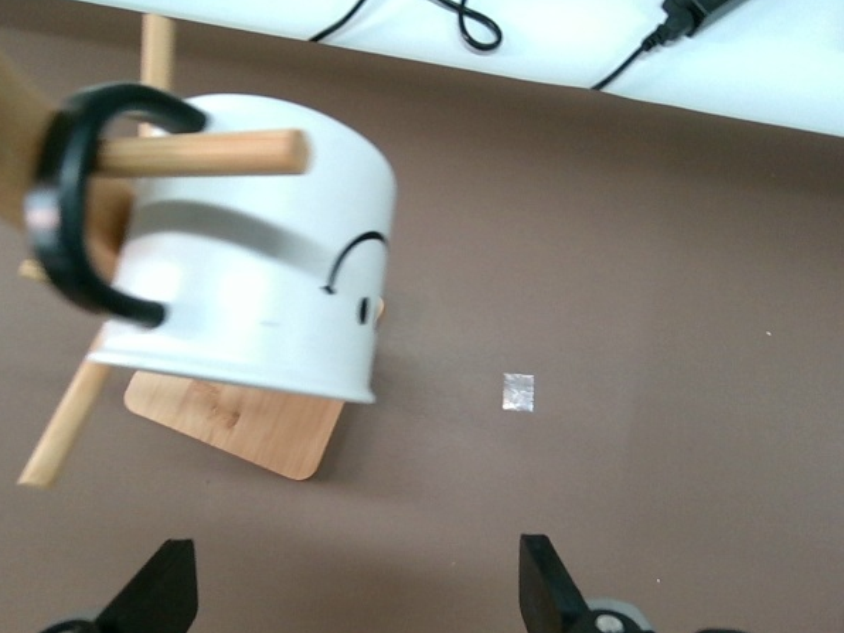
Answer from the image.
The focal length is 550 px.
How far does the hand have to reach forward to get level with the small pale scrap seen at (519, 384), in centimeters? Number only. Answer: 28
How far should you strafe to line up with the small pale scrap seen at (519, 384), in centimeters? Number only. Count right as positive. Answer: +11
